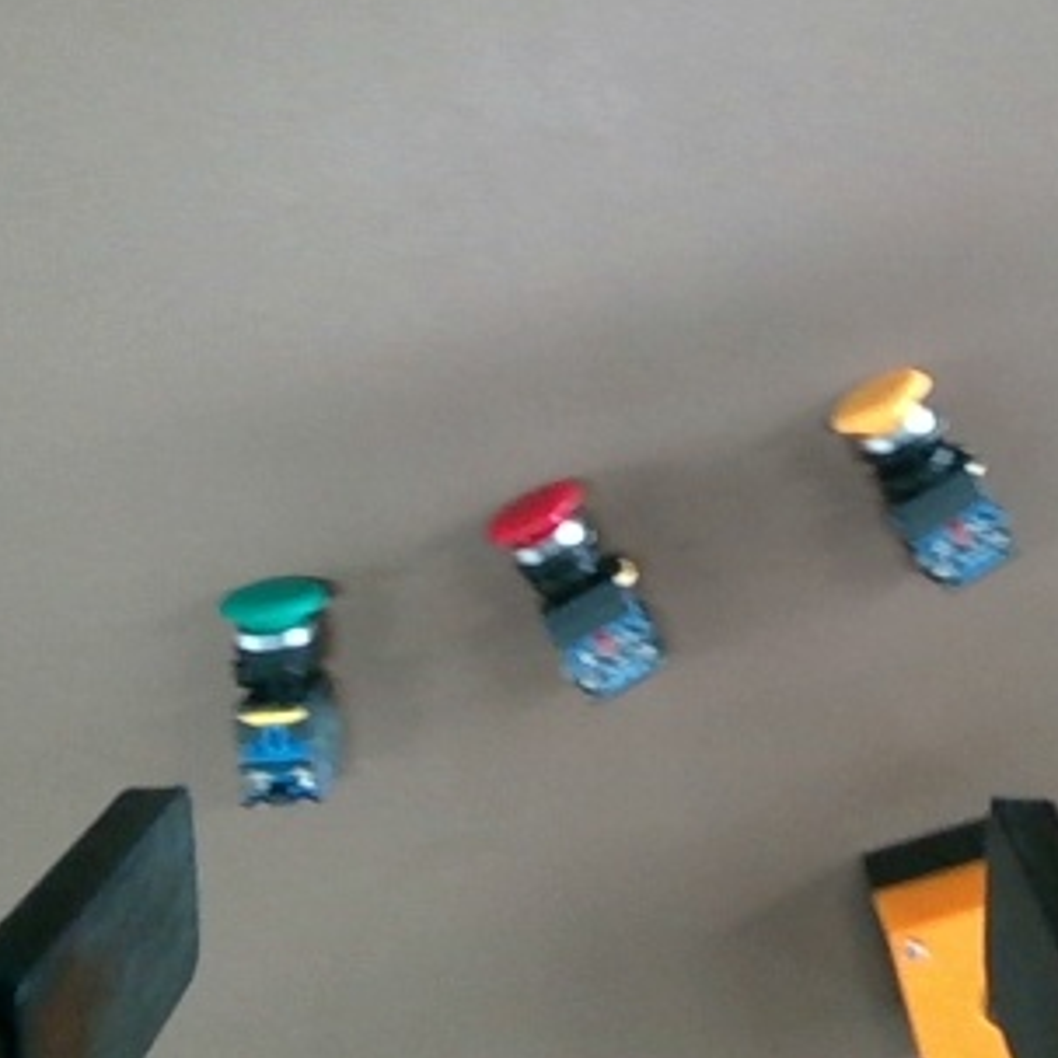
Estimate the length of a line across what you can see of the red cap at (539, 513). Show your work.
Real size ≈ 3.8 cm
Edges: (494, 544), (581, 486)
Apparent size = √((581 − 494)² + (544 − 486)²) = 105 px
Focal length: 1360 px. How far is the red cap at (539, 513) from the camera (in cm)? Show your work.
Distance from the camera = focal length × real size ÷ apparent size = 1360 × 3.8 ÷ 105 = 49.2 cm
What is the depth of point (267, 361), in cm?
50.7
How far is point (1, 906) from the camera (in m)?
0.526
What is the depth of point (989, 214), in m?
0.521
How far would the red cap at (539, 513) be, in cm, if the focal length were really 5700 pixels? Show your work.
Distance from the camera = focal length × real size ÷ apparent size = 5700 × 3.8 ÷ 105 = 206.3 cm
